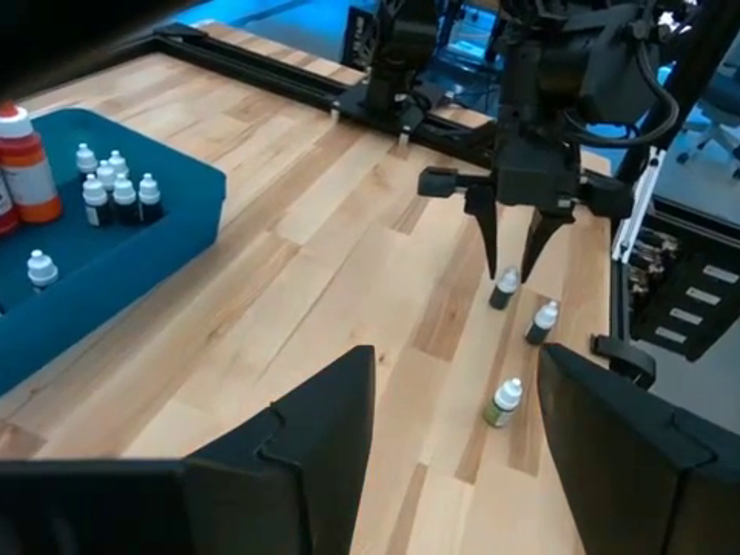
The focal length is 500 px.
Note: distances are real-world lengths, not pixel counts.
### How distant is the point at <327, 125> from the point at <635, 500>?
706 millimeters.

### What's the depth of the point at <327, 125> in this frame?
719 millimeters.

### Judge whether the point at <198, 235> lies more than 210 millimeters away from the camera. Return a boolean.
True

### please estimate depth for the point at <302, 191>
585 millimeters.

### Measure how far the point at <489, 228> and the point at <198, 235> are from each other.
262 millimeters.

